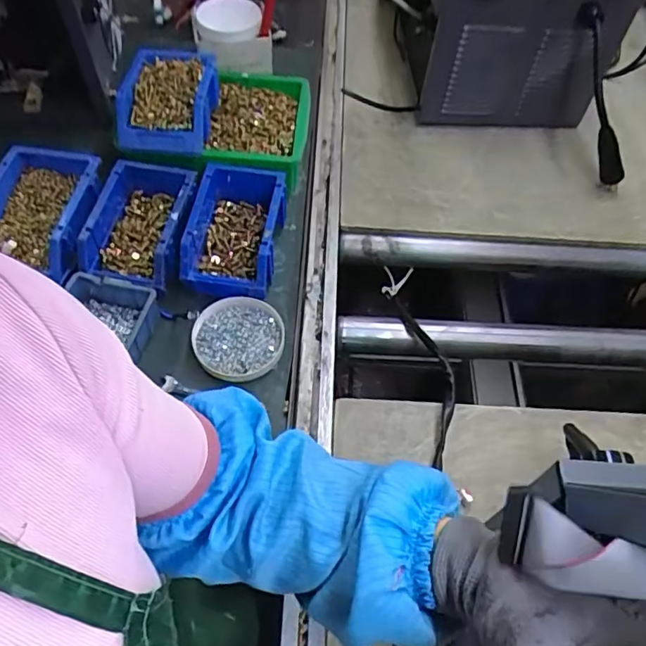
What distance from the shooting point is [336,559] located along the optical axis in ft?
1.048

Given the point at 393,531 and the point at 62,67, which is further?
the point at 62,67

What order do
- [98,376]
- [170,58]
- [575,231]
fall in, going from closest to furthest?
1. [98,376]
2. [170,58]
3. [575,231]

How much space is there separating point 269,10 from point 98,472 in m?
0.771

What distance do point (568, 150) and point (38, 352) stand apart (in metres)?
0.900

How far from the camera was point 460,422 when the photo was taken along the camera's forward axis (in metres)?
0.628

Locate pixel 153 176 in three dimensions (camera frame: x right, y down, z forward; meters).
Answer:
(-0.211, -0.183, 0.682)

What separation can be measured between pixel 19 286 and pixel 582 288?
1.742 metres

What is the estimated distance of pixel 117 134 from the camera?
0.684 metres

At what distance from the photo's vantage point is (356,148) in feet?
2.770

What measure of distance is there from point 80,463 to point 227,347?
1.294 ft

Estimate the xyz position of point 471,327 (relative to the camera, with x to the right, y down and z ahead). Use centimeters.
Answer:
(19.5, 0.6, 71.6)

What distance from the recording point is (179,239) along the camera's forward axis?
2.021 feet

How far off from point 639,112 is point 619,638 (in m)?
0.964

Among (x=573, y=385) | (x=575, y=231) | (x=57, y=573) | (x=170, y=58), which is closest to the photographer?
(x=57, y=573)

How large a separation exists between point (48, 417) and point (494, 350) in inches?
23.09

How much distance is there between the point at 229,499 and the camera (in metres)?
0.344

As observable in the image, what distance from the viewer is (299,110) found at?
2.569 feet

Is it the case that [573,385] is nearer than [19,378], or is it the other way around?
[19,378]

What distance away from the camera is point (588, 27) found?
803mm

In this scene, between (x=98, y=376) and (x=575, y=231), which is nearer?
(x=98, y=376)

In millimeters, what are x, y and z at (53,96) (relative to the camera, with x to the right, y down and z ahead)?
(-377, -316, 763)

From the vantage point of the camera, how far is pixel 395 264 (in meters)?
0.808
